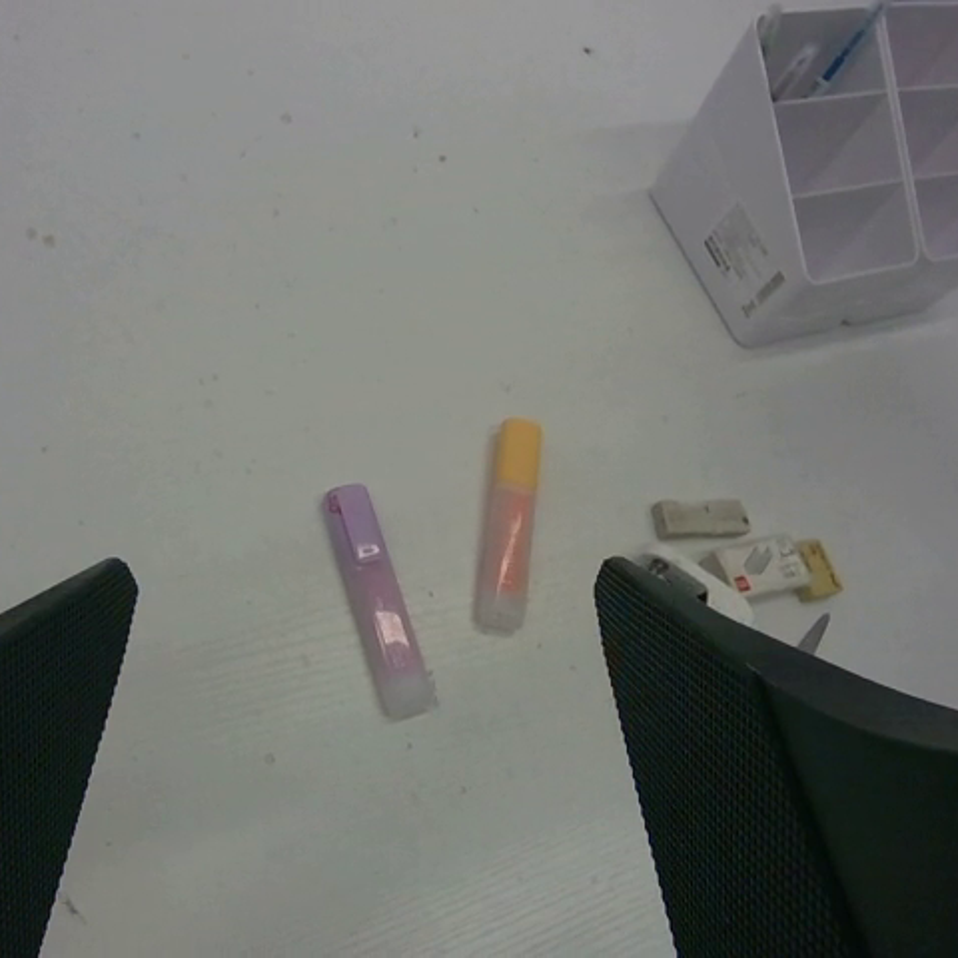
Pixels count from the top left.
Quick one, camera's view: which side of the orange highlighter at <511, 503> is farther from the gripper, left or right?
right

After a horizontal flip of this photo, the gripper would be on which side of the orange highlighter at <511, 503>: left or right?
right

